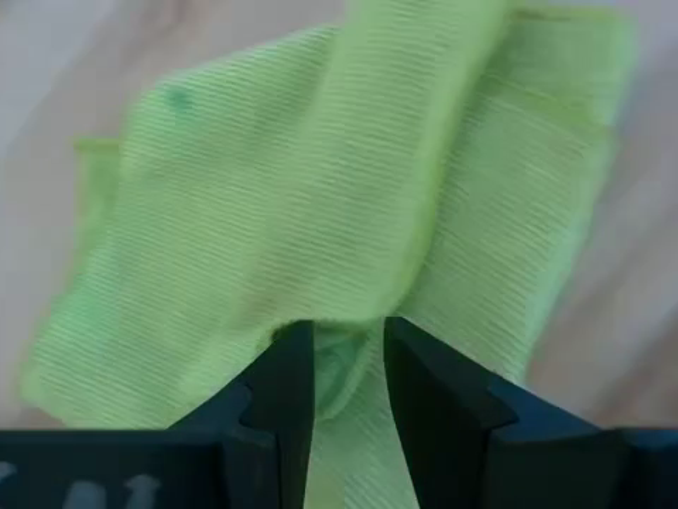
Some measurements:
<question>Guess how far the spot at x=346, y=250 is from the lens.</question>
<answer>140 millimetres.</answer>
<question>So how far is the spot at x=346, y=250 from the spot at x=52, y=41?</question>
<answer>170 millimetres.</answer>
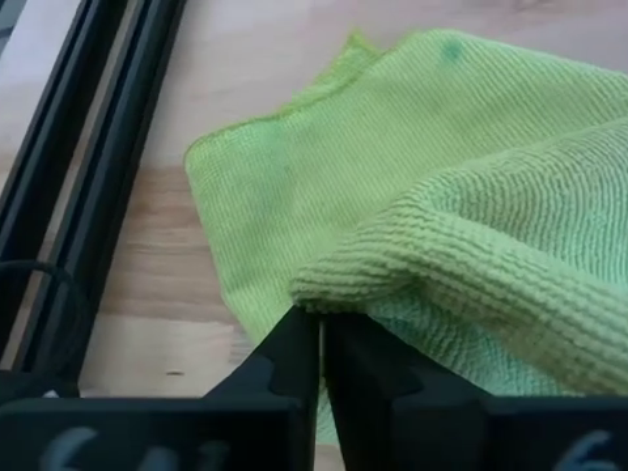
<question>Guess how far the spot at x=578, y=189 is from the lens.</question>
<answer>121 millimetres.</answer>
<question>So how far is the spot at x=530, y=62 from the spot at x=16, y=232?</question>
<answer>251 millimetres.</answer>
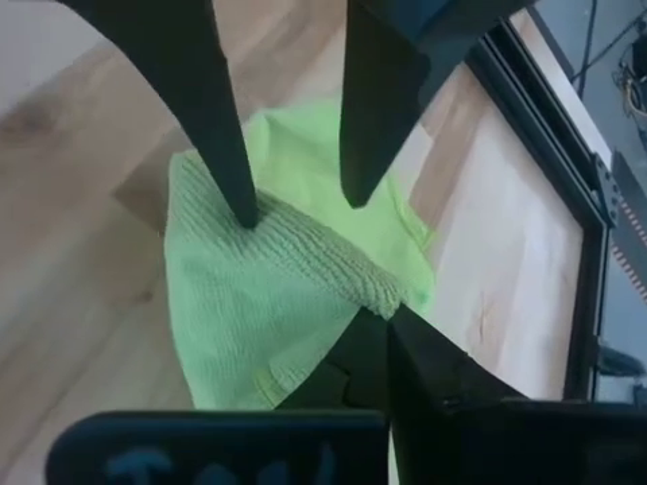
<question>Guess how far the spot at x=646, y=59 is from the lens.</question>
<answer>3715 millimetres.</answer>
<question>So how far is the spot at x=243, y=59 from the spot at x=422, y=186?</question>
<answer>144 millimetres.</answer>
